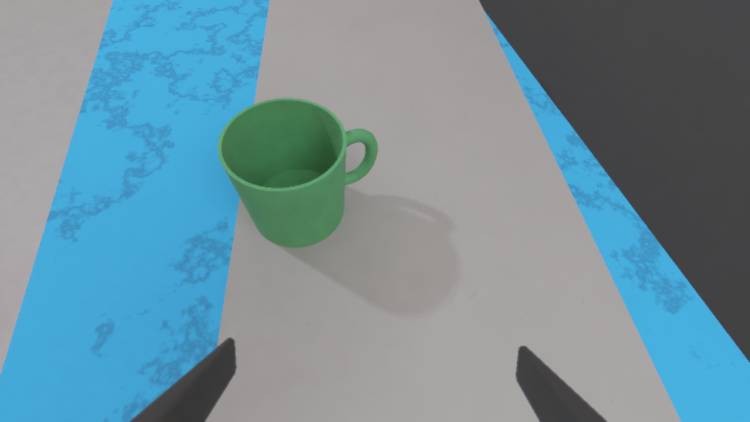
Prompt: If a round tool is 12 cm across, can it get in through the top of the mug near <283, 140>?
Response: nope

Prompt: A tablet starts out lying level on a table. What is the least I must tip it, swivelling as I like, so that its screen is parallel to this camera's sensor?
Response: 32 deg

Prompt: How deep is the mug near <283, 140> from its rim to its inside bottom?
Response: 8 cm

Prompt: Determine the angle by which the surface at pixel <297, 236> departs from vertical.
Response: 2 deg

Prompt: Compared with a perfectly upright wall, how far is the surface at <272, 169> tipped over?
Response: 3 deg

